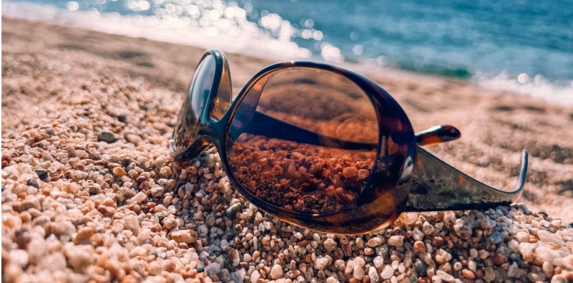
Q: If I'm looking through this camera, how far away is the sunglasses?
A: about 0.226 meters
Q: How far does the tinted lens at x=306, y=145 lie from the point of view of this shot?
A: about 0.230 meters
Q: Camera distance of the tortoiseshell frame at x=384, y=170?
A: about 0.201 meters
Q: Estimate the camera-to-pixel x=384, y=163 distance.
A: about 0.201 meters
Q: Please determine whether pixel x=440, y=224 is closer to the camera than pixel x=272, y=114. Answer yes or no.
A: yes
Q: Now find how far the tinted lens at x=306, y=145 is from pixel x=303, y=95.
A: about 0.029 meters
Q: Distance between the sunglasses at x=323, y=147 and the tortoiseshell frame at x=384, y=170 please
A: about 0.035 meters
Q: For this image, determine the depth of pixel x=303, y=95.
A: about 0.246 meters
